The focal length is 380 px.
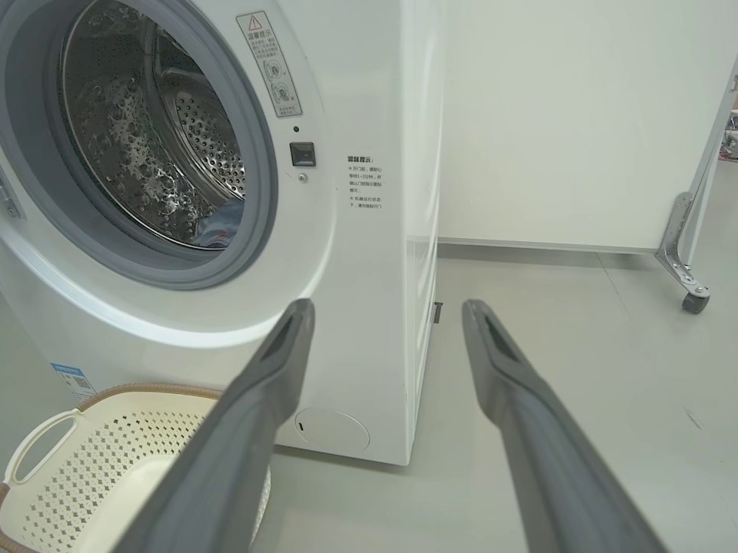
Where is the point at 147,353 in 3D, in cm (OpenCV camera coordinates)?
(-30.5, 10.6, 50.7)

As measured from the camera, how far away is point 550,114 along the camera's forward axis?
875 mm

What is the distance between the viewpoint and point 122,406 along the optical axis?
0.533 meters

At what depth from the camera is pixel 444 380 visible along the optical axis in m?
0.716

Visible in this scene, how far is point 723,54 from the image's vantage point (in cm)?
74.5

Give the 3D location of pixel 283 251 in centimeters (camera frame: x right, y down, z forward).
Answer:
(-9.2, -2.7, 40.5)

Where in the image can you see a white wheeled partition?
(573, 115)

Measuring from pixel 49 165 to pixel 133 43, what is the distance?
0.182 meters

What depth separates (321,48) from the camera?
0.952 feet

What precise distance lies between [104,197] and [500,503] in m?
0.675

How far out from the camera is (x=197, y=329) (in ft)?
1.597

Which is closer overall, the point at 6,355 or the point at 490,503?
the point at 490,503

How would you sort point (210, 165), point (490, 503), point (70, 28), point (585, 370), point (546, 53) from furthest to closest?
point (546, 53), point (585, 370), point (210, 165), point (490, 503), point (70, 28)

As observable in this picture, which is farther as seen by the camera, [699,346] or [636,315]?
[636,315]

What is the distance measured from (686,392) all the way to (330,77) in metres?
0.790

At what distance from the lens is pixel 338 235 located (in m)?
0.359

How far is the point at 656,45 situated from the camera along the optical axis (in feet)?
2.515

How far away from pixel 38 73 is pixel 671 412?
100.4cm
